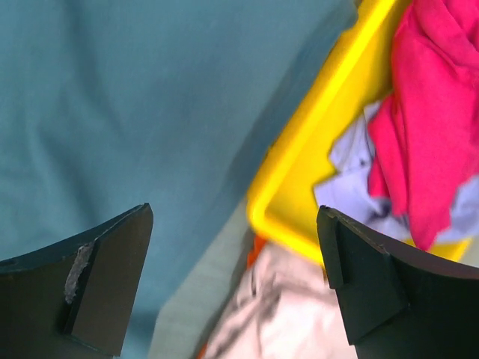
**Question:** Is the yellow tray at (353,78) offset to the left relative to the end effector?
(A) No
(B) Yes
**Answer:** (A)

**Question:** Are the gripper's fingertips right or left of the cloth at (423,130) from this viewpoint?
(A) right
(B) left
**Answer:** (B)

